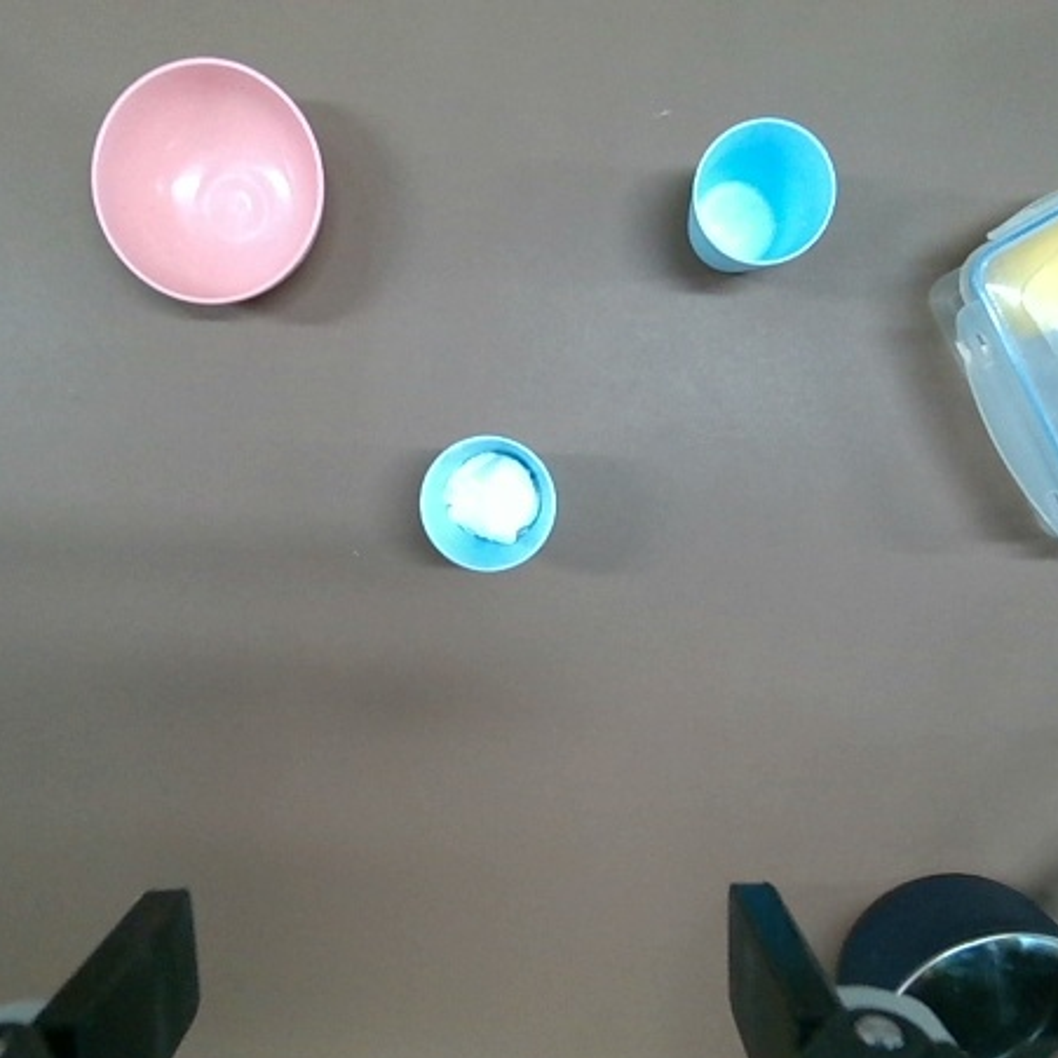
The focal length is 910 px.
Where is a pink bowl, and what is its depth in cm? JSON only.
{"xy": [207, 174], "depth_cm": 55.2}
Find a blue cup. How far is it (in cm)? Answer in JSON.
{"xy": [765, 177], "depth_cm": 53.8}
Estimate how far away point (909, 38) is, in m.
0.542
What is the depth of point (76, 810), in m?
0.627
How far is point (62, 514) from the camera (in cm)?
59.6
